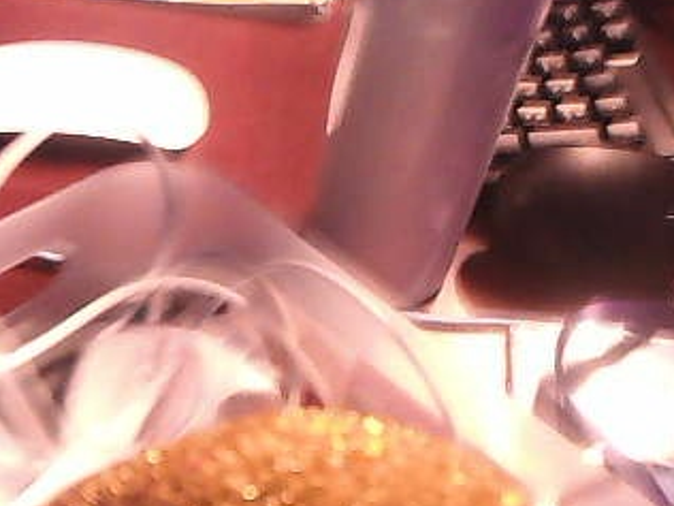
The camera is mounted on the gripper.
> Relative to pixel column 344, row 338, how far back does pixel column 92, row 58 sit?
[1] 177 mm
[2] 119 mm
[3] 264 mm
[1]
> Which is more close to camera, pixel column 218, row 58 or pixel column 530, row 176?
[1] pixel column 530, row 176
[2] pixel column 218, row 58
[1]
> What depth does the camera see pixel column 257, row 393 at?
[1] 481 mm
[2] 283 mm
[2]
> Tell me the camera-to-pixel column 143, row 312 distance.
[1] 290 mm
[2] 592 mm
[1]
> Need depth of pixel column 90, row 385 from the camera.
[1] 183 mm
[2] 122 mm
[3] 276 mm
[3]
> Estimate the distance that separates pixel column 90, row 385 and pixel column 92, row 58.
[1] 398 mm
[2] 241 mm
[2]
